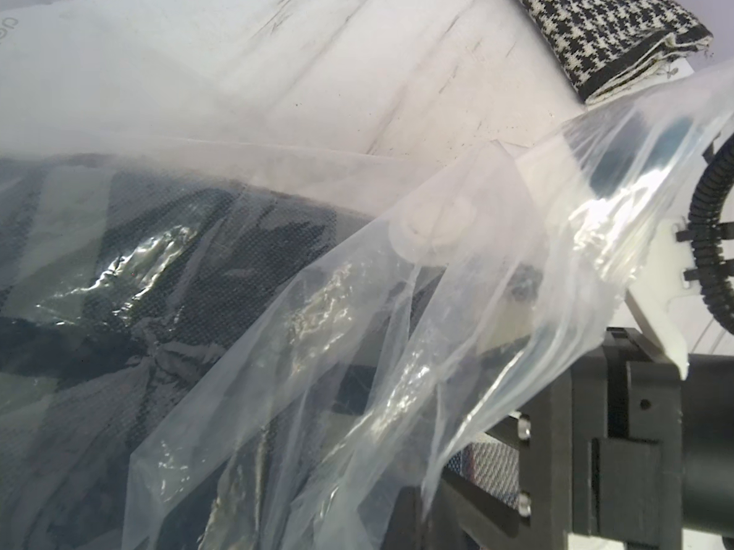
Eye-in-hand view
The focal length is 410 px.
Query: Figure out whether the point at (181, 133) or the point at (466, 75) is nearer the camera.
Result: The point at (181, 133)
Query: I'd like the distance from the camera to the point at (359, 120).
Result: About 0.396 metres
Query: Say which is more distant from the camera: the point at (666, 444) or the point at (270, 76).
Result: The point at (270, 76)
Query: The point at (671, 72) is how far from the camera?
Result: About 0.467 metres
